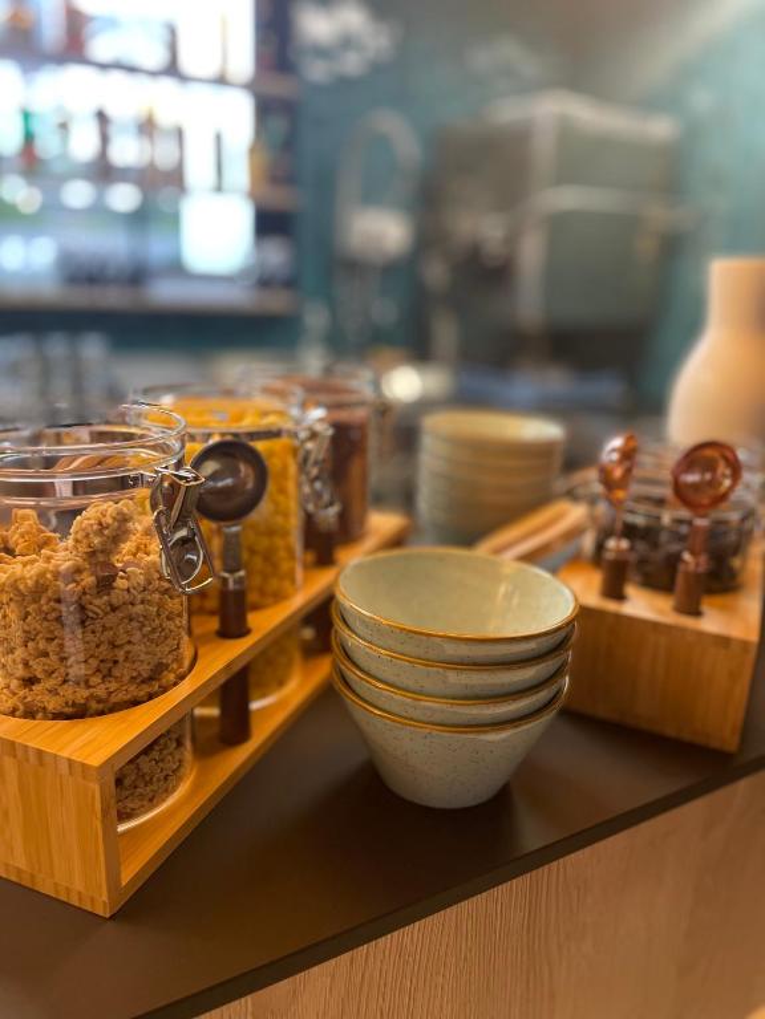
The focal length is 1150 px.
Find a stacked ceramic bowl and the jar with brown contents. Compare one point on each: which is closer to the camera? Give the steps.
Stacked ceramic bowl: pixel (449, 668), depth ≈ 57.4 cm
Jar with brown contents: pixel (347, 431), depth ≈ 80.3 cm
Compare the depths: 57.4 < 80.3
Closer: stacked ceramic bowl
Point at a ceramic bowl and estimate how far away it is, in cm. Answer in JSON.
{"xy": [446, 672], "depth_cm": 57.4}
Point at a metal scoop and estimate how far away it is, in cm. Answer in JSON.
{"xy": [229, 511], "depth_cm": 63.0}
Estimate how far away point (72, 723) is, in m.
0.546
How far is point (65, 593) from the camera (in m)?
0.543
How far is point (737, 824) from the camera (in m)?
0.691
